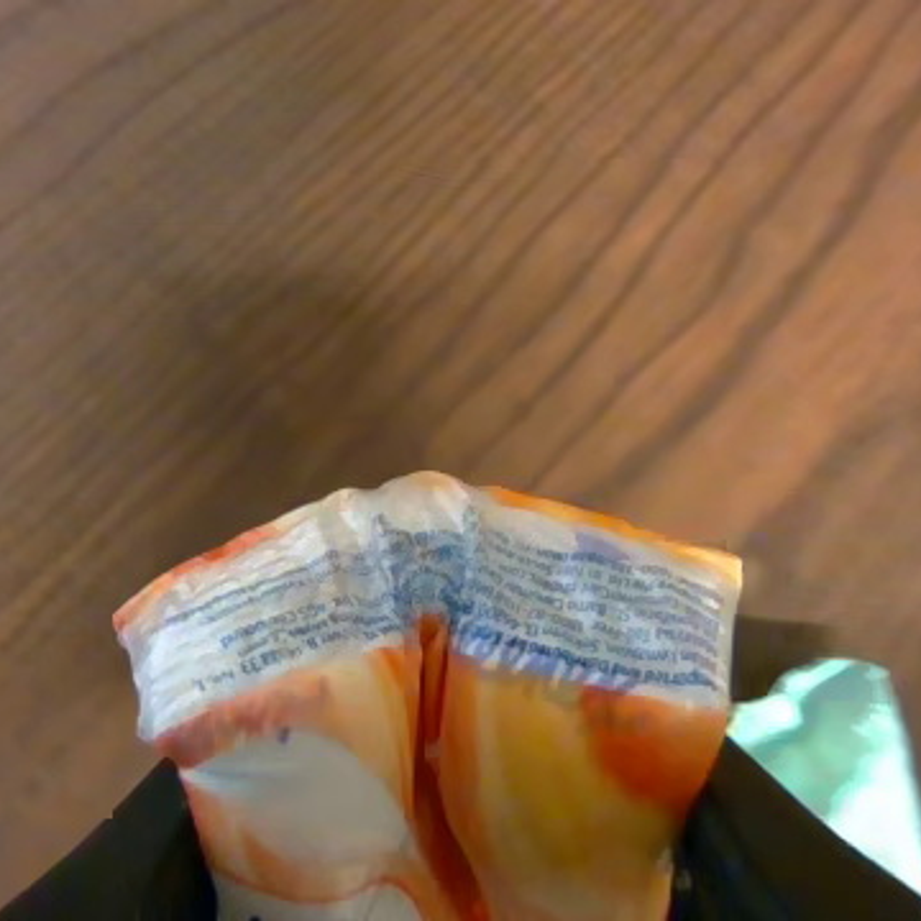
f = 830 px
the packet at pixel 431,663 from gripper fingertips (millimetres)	31
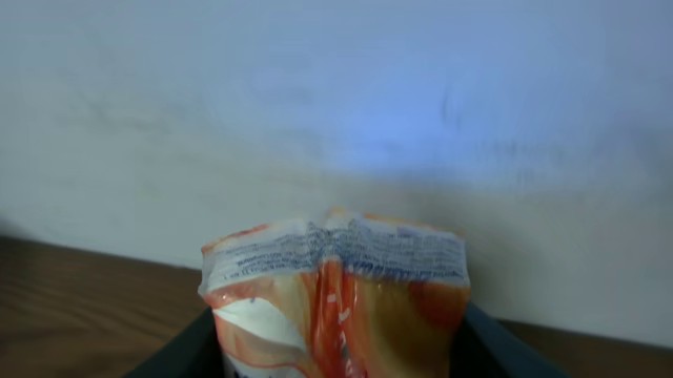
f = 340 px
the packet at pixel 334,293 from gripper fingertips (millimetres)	31
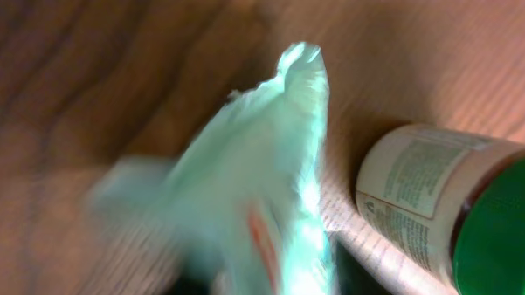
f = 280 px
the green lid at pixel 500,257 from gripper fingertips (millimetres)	77
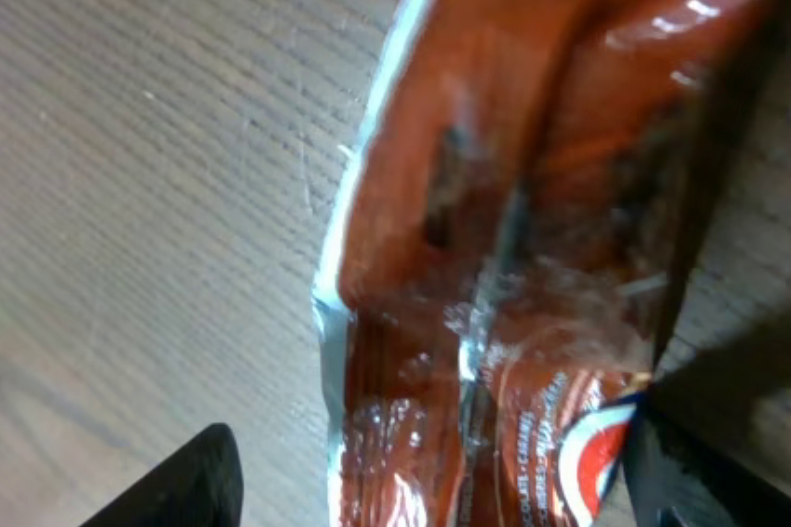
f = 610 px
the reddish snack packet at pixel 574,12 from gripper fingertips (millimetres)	69
